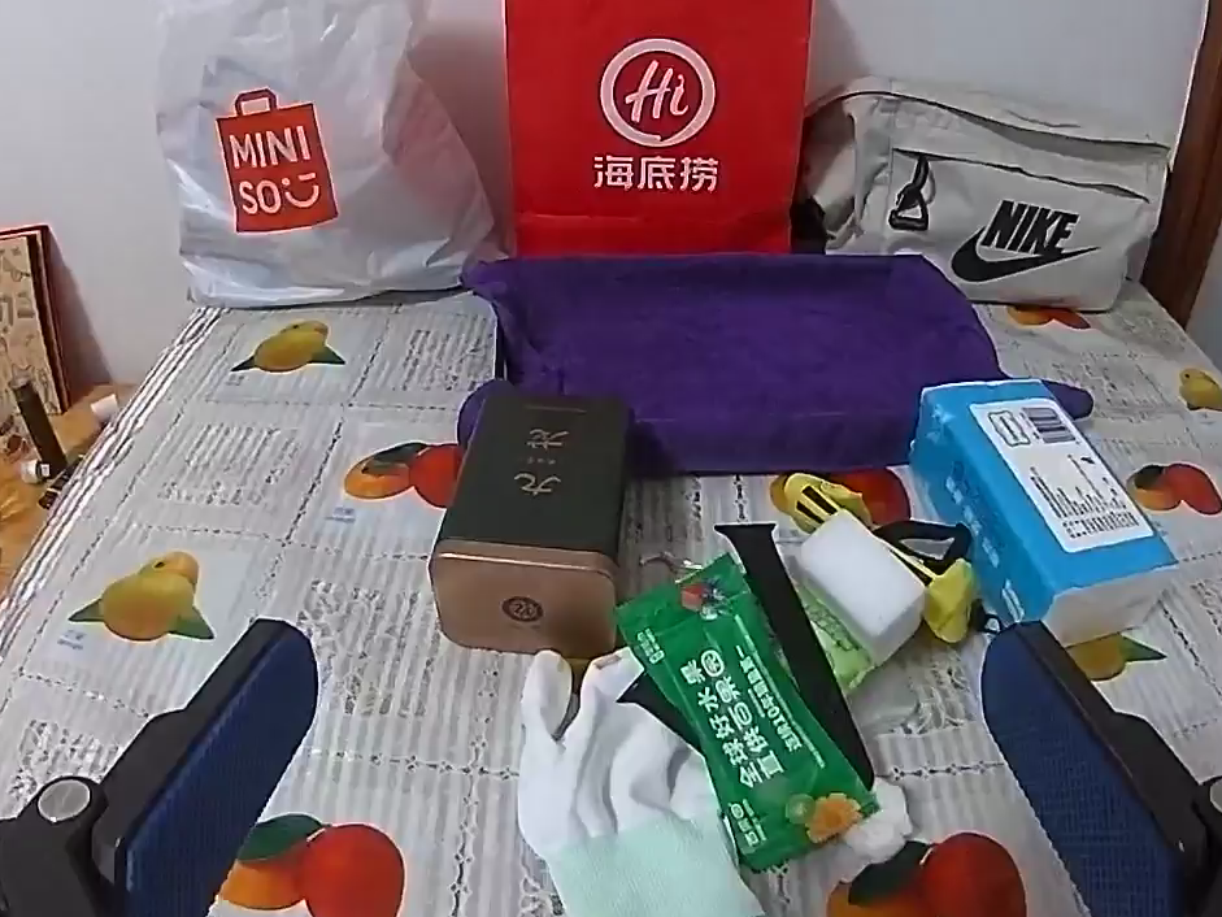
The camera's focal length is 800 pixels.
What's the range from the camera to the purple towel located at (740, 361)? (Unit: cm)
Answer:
I'd say 55.0 centimetres.
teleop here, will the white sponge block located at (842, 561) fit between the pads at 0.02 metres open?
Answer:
No
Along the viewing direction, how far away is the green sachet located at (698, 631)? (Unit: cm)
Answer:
Depth: 31.5 centimetres.
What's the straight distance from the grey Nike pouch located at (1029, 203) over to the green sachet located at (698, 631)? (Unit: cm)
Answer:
approx 48.8 centimetres
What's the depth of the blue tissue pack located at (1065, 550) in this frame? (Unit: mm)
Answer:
339 millimetres, roughly.
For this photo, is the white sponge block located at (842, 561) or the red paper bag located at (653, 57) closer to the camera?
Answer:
The white sponge block is closer.
